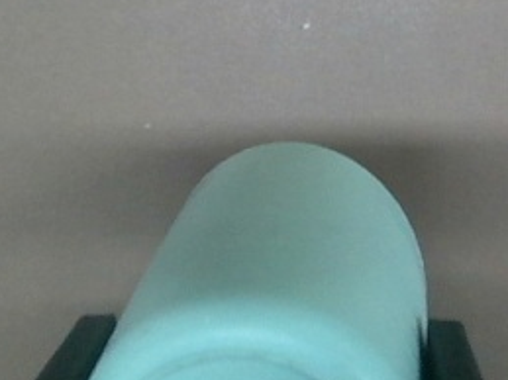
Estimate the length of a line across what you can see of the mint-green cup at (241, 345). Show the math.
Actual size ~ 5.3 cm
Endpoints: (108, 345), (420, 345)
Apparent size = 420 - 108 = 312 px
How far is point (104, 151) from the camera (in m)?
0.227
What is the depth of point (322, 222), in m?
0.159
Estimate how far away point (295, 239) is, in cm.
14.7
